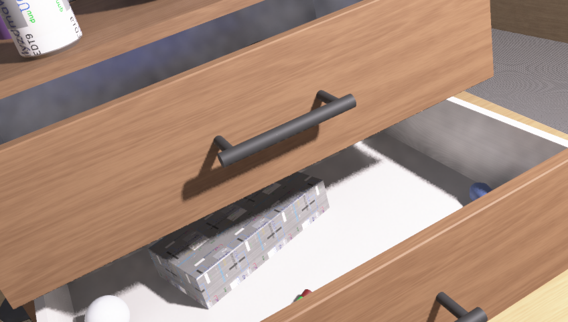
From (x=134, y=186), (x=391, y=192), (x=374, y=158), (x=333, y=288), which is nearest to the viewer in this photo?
(x=333, y=288)

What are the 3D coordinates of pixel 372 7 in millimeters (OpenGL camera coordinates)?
(68, 117, -430)

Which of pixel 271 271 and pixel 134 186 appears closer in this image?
pixel 134 186

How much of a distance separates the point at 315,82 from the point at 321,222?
0.207 metres

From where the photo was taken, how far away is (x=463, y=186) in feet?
1.937

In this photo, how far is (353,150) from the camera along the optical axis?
2.314ft

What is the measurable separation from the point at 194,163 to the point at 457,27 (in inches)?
9.85

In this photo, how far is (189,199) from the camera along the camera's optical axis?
0.418m

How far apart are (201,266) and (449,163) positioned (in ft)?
0.968

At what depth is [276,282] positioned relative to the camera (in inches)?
20.95

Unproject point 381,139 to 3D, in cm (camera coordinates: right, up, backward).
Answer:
(12.4, 2.7, -71.1)

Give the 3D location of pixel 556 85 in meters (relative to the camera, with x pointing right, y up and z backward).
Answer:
(1.242, 0.344, -2.557)

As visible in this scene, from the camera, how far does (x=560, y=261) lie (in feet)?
1.490

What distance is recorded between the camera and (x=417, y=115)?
2.094 ft

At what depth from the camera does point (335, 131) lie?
45.6 cm

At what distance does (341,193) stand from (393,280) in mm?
264

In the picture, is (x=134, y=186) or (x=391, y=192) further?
(x=391, y=192)

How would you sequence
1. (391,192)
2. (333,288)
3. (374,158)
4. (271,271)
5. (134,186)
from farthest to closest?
(374,158) → (391,192) → (271,271) → (134,186) → (333,288)

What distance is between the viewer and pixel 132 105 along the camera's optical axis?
0.373 meters

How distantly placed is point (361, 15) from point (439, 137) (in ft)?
0.775

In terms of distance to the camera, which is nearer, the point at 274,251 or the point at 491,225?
the point at 491,225

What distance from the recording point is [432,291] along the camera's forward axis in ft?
1.292

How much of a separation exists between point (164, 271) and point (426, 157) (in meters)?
0.321
